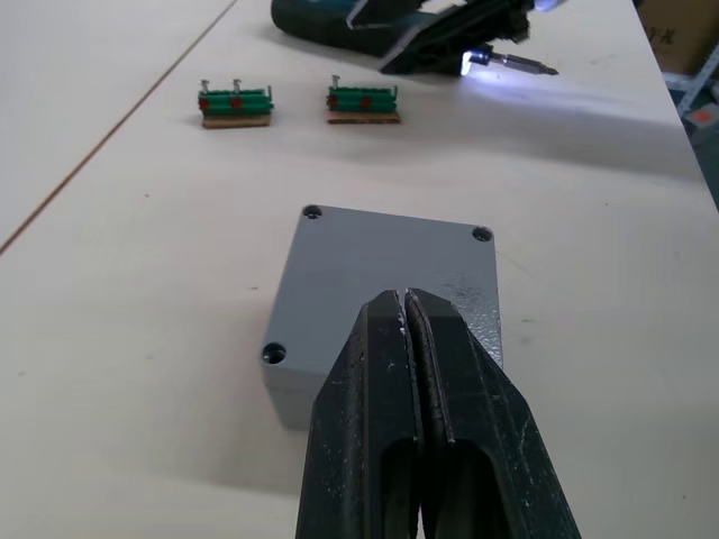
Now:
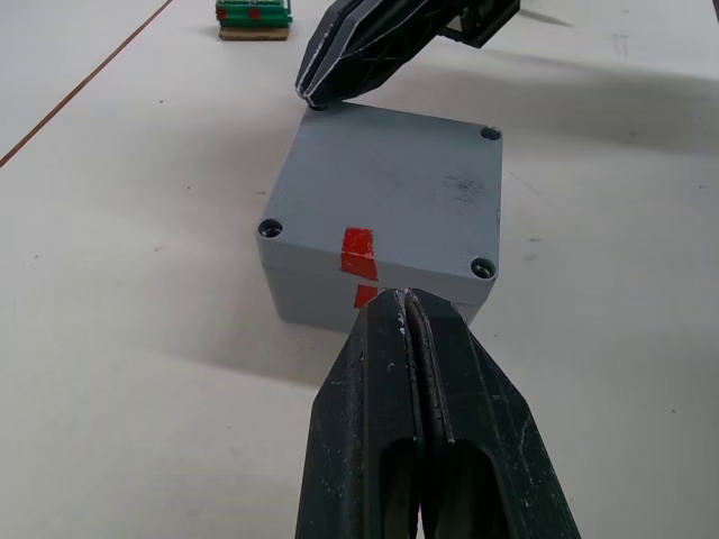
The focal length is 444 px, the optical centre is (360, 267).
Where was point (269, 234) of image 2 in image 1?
[271, 358]
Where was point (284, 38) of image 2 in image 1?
[267, 124]
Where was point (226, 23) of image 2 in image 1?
[208, 112]
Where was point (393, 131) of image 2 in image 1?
[387, 237]
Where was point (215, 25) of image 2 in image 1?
[197, 114]
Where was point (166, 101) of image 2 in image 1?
[153, 195]
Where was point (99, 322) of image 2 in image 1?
[92, 444]
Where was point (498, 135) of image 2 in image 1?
[489, 235]
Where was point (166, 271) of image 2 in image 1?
[161, 381]
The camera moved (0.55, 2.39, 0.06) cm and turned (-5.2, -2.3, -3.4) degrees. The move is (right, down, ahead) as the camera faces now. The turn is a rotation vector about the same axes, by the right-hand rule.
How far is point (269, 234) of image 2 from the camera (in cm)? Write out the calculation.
In image 1: (271, 358)
Lens distortion: small
With the camera's turn undone = (271, 358) rotated by (5.2, 2.3, 3.4) degrees = (287, 311)
Parallax in y = 311 - 234 = 77 px
Pixels from centre = 311 - 267 = 44 px
Depth = (focal length * move down - pixels from centre * move ahead) / parallax = (444 * 2.39 - 44 * 0.06) / 77 = (1061.16 - 2.64) / 77 = 1058.52 / 77 = 13.7 cm
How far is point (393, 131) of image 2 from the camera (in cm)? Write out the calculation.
In image 1: (387, 237)
Lens distortion: small
With the camera's turn undone = (387, 237) rotated by (5.2, 2.3, 3.4) degrees = (408, 198)
Parallax in y = 198 - 131 = 67 px
Pixels from centre = 198 - 267 = -69 px
Depth = (focal length * move down - pixels from centre * move ahead) / parallax = (444 * 2.39 - (-69) * 0.06) / 67 = (1061.16 - (-4.14)) / 67 = 1065.3 / 67 = 15.9 cm
